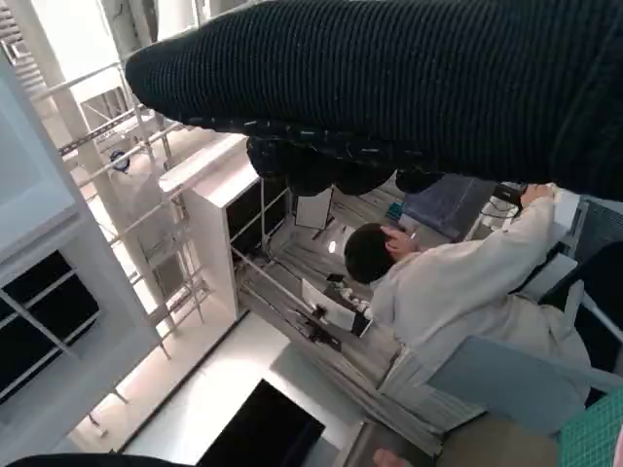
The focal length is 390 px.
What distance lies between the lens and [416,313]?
105.9 cm

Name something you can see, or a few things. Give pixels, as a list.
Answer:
- person (458,282)

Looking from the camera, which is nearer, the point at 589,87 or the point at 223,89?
the point at 589,87

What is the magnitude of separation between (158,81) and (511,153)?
0.070m

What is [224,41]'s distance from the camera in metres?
0.074

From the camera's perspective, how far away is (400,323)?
111.5cm

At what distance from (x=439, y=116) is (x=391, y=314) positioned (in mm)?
1149

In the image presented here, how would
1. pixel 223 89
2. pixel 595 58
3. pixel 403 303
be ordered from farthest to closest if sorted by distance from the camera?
pixel 403 303, pixel 223 89, pixel 595 58

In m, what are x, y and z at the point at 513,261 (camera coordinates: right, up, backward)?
(0.481, -0.069, -0.924)

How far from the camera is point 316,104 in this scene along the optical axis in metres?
0.069

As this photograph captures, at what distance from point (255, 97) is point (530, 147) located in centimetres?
4.8

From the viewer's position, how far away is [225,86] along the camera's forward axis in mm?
76

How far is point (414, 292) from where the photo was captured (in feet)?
3.460

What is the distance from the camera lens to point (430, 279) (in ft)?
3.358

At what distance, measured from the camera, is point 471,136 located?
0.061 m

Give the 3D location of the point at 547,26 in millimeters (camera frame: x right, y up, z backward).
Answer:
(32, 28, -53)

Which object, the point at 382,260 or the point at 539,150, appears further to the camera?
the point at 382,260
